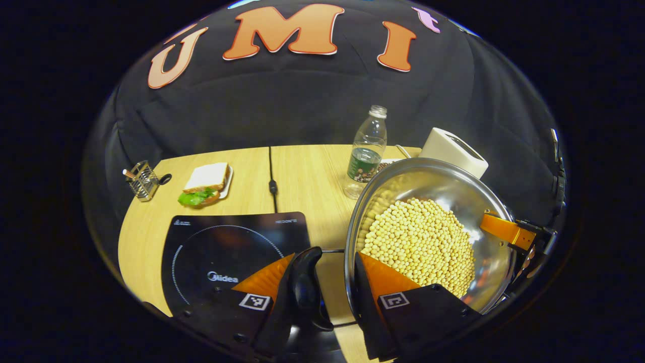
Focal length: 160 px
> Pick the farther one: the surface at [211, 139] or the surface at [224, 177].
The surface at [211, 139].
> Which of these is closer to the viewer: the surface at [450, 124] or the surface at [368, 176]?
The surface at [368, 176].
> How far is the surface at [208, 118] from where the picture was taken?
~41.1 cm.
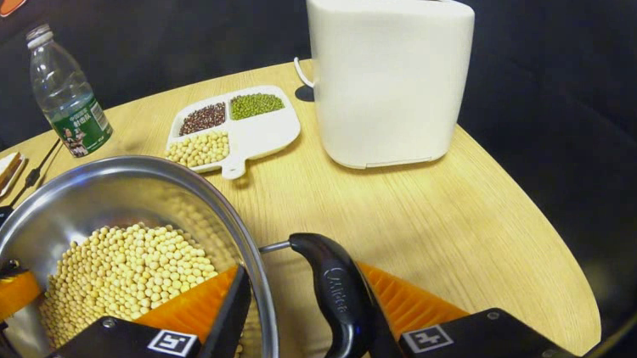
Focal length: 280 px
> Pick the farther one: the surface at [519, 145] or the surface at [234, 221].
The surface at [519, 145].
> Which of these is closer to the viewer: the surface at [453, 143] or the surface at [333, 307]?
The surface at [333, 307].
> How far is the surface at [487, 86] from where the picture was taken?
~49.0 cm.
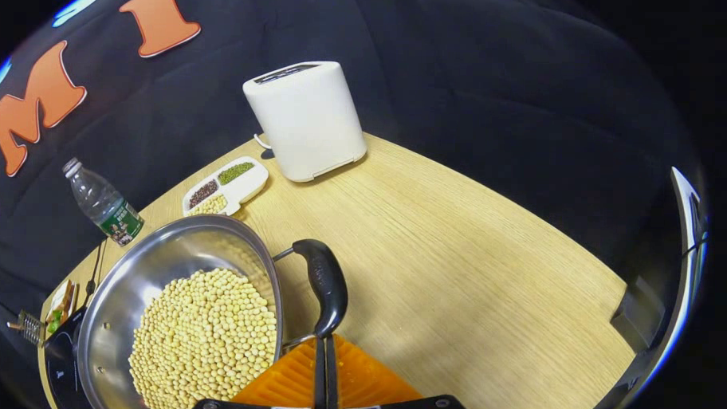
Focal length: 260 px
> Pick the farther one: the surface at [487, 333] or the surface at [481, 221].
The surface at [481, 221].
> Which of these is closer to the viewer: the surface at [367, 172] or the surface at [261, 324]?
The surface at [261, 324].
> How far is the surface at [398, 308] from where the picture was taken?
~17.1 cm.
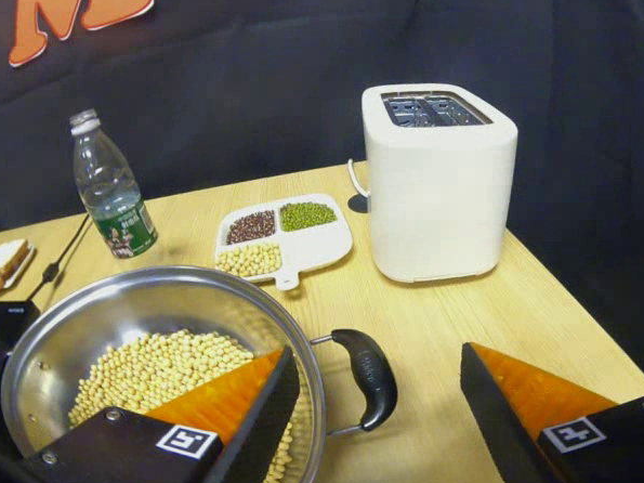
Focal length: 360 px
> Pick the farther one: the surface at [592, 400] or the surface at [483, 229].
The surface at [483, 229].
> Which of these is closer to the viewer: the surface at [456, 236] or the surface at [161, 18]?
The surface at [456, 236].
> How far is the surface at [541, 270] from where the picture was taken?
~27.1 cm.
